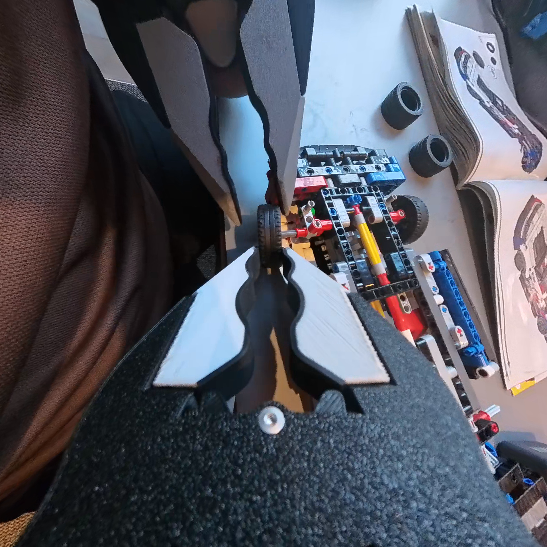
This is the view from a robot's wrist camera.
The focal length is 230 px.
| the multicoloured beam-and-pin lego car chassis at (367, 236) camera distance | 168 millimetres |
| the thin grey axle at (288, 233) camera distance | 160 millimetres |
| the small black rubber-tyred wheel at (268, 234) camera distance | 139 millimetres |
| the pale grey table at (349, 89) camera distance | 261 millimetres |
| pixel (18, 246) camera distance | 92 millimetres |
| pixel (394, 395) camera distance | 61 millimetres |
